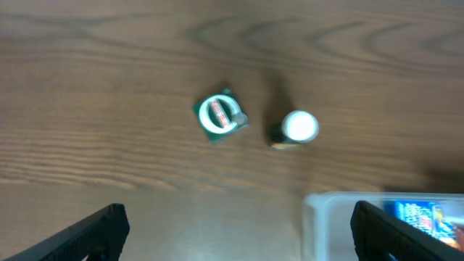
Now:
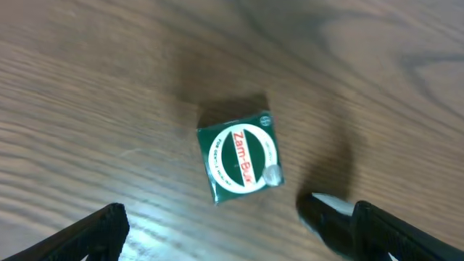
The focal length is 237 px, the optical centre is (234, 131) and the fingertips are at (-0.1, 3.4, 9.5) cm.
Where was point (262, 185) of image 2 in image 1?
[235, 125]
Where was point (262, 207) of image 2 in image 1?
[243, 145]
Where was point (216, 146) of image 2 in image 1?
[202, 110]
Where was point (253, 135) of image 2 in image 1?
[222, 100]
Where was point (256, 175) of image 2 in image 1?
[229, 120]
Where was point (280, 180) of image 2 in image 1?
[244, 120]
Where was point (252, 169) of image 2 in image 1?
[226, 118]
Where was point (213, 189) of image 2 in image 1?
[208, 137]
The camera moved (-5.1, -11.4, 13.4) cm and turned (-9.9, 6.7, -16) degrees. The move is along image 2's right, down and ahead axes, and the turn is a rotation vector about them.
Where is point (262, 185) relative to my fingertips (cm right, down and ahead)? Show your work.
In image 1: (235, 125)
Lens distortion: small
Corrected for the turn = (235, 125) rotated by (9.9, -6.7, 16) degrees = (215, 80)
Disparity in y = 80 - 185 = -105 px
Pixels from centre = 80 - 131 = -51 px
Depth = (focal length * move down - pixels from centre * move ahead) / disparity = (237 * (-11.4) - (-51) * 13.4) / (-105) = (-2701.8 - (-683.4)) / (-105) = -2018.4 / (-105) = 19.2 cm
Right of the camera = (x - centre x) * depth / focal length = (262 - 234) * 19.2 / 237 = 2.3 cm
Down from the camera = (y - centre y) * depth / focal length = (185 - 131) * 19.2 / 237 = 4.4 cm
Offset = (right, down, depth) - fingertips = (2.3, 4.4, 19.2) - (-0.1, 3.4, 9.5) = (2.4, 1.0, 9.7) cm
Between the fingers? no
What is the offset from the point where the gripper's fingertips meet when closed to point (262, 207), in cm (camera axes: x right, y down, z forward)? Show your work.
In image 1: (243, 145)
Lens distortion: small
Corrected for the turn = (243, 145) rotated by (9.9, -6.7, 16) degrees = (217, 102)
Disparity in y = 102 - 207 = -105 px
Pixels from centre = 102 - 131 = -29 px
Depth = (focal length * move down - pixels from centre * move ahead) / disparity = (237 * (-11.4) - (-29) * 13.4) / (-105) = (-2701.8 - (-388.6)) / (-105) = -2313.2 / (-105) = 22.0 cm
Right of the camera = (x - centre x) * depth / focal length = (262 - 234) * 22.0 / 237 = 2.6 cm
Down from the camera = (y - centre y) * depth / focal length = (207 - 131) * 22.0 / 237 = 7.1 cm
Offset = (right, down, depth) - fingertips = (2.6, 7.1, 22.0) - (-0.1, 3.4, 9.5) = (2.7, 3.7, 12.5) cm
Between the fingers? no
